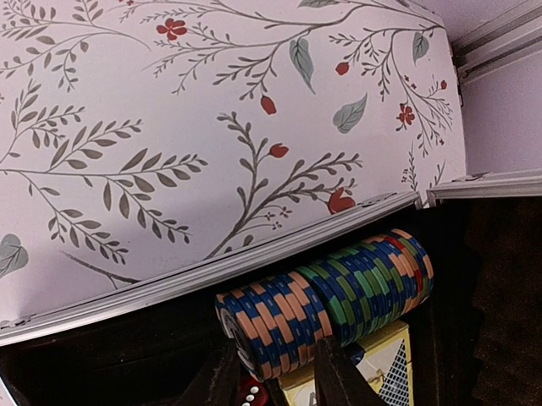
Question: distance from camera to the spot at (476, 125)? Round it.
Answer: 22 centimeters

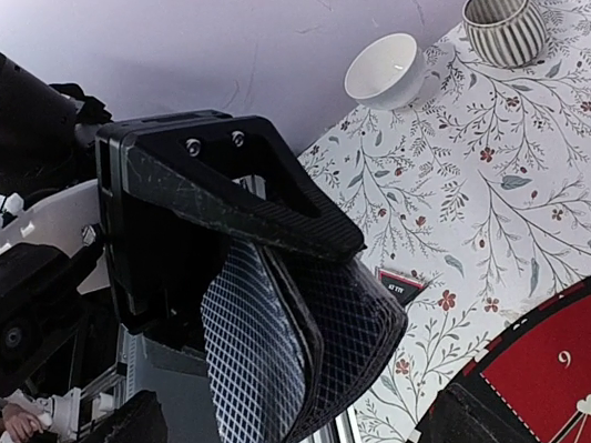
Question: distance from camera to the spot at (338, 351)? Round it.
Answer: 10 centimeters

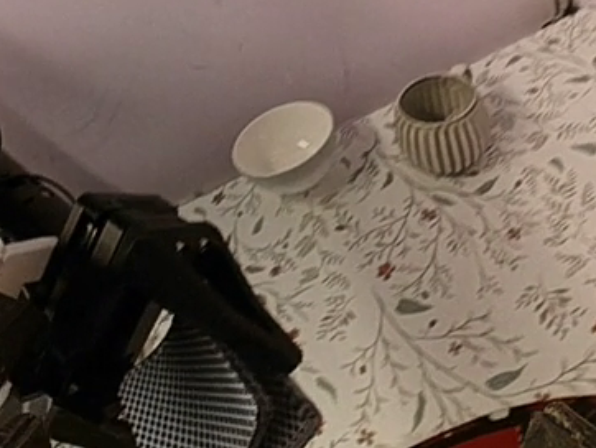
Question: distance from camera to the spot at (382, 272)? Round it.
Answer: 53 centimeters

